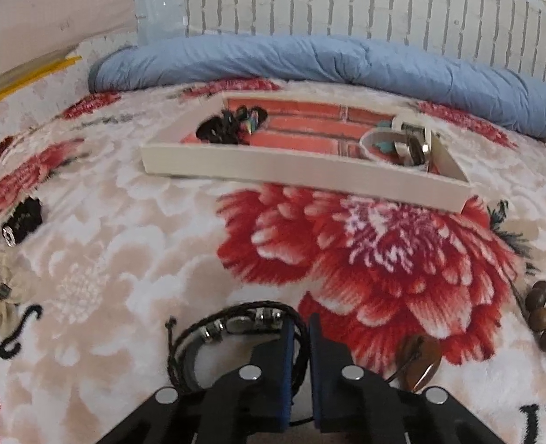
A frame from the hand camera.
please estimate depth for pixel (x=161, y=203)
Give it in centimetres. 23.3 cm or so.
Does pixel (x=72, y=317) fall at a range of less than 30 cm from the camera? yes
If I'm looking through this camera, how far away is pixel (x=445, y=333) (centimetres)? 13.0 cm or so.
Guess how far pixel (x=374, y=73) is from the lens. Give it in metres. Approximately 0.627 m.
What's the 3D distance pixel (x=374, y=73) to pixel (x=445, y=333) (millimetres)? ~710 mm
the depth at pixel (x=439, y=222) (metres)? Maybe 0.213 m.
